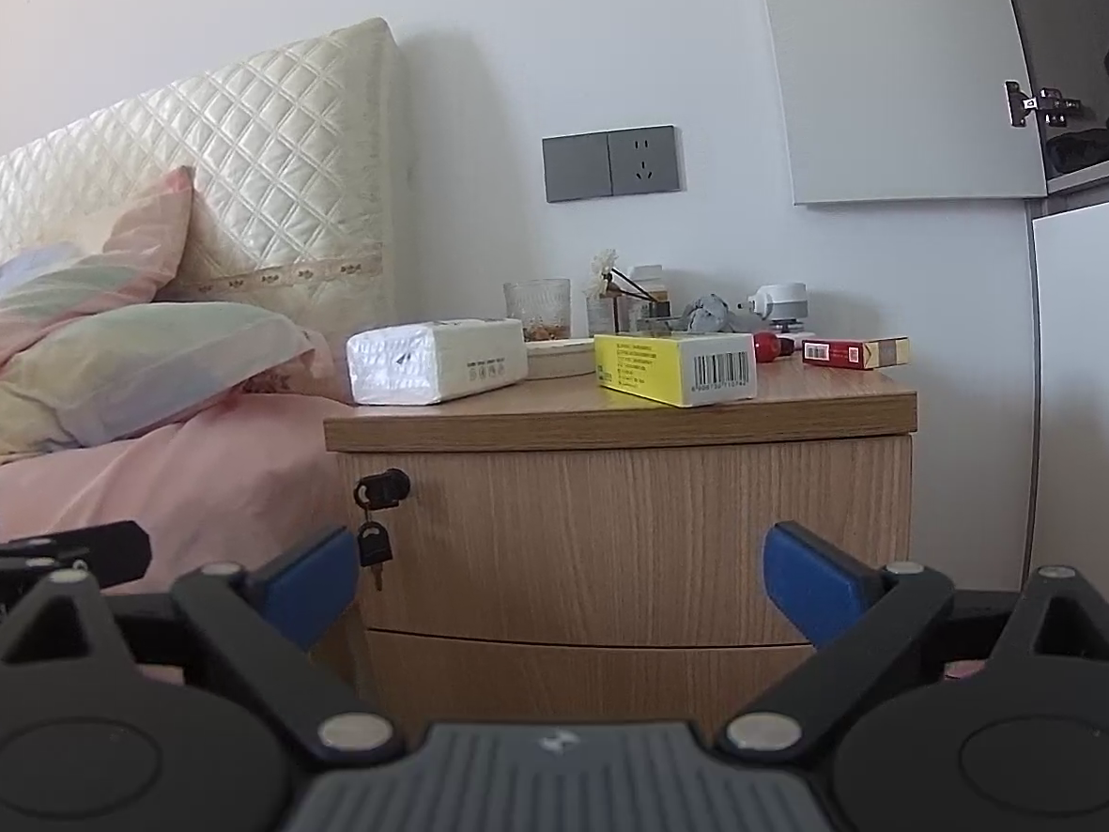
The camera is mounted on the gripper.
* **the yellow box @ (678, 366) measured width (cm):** 4.4
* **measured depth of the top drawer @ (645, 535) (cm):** 43.2
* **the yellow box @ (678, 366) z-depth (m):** 0.394
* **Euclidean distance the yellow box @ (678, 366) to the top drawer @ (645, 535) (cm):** 11.4
